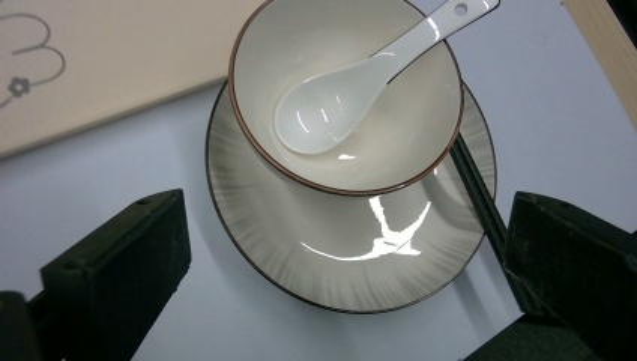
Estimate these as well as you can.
The direct distance between pixel (352, 233) and the white spoon at pixel (353, 83) works out to 9.2 centimeters.
Along the camera's viewing axis, the white spoon at pixel (353, 83) is 18.7 centimeters out.
The camera sees pixel (352, 233) at a depth of 20.8 centimeters.
From the viewpoint of this photo, pixel (250, 71) is 16.7 centimeters away.
The photo places pixel (525, 170) at a depth of 25.3 centimeters.
Pixel (290, 161) and pixel (588, 310) differ in depth, and the closer of them is pixel (588, 310).
